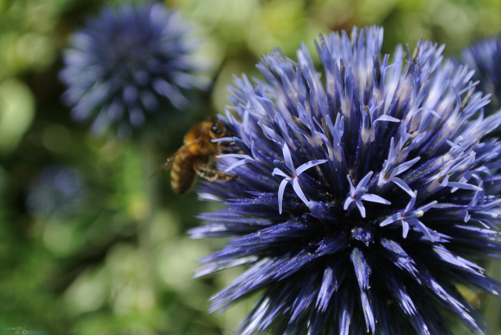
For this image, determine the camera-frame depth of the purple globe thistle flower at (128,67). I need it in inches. about 5.5 inches
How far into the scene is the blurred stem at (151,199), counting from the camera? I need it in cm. about 15.4 centimetres
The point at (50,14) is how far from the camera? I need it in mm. about 176 millimetres
